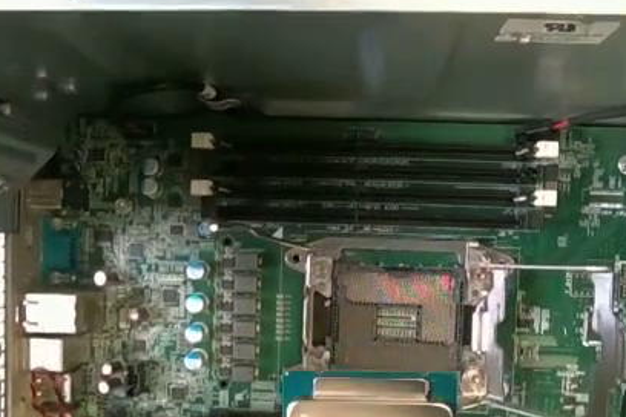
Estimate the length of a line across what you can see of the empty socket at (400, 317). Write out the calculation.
Real size ≈ 5.6 cm
Edges: (334, 316), (458, 319)
Size in the image = √((458 − 334)² + (319 − 316)²) = 124 px
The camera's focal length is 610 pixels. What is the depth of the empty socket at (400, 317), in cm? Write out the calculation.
Depth = focal length × real size / size in the image = 610 × 5.6 / 124 = 27.5 cm
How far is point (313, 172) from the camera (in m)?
0.277
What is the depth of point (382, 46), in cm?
18.6
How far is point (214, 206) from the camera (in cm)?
27.7
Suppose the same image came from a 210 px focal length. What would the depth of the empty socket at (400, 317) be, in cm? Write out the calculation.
Depth = focal length × real size / size in the image = 210 × 5.6 / 124 = 9.5 cm
